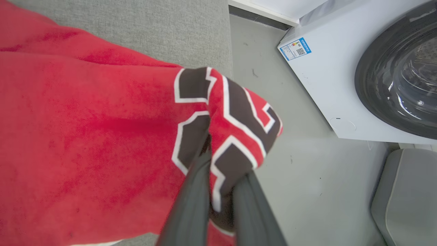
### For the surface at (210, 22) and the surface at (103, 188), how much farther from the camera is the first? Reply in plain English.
In this image, the surface at (210, 22) is behind the surface at (103, 188) by roughly 0.074 m.

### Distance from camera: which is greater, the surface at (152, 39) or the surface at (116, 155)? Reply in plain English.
Between the surface at (152, 39) and the surface at (116, 155), the more distant from the lens is the surface at (152, 39).

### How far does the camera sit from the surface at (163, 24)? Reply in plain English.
In camera coordinates, the surface at (163, 24) has a depth of 0.157 m.

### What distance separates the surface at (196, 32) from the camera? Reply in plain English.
The camera sees the surface at (196, 32) at a depth of 0.177 m.

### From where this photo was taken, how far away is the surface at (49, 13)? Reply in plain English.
The depth of the surface at (49, 13) is 0.114 m.

